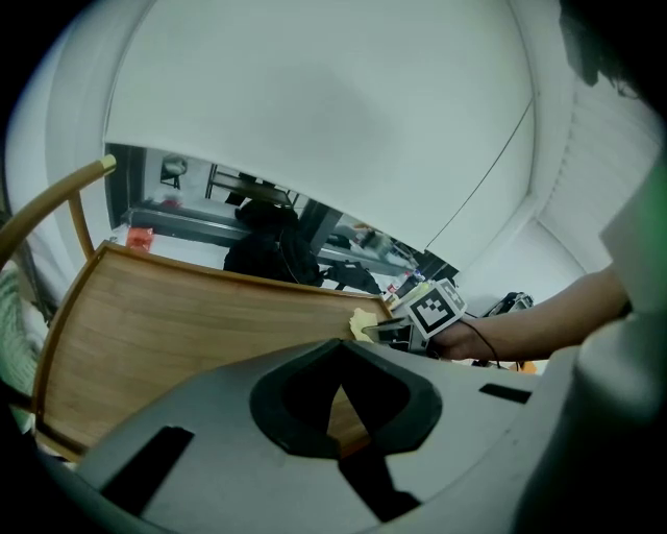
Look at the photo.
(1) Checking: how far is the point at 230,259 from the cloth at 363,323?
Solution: Around 52.2 centimeters
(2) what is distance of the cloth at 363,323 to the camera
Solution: Around 32.3 centimeters
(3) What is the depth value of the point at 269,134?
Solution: Around 34.3 centimeters
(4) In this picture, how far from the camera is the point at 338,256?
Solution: Around 101.7 centimeters
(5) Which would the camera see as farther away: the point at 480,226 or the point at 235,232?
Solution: The point at 480,226
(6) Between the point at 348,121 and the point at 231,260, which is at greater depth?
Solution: The point at 231,260
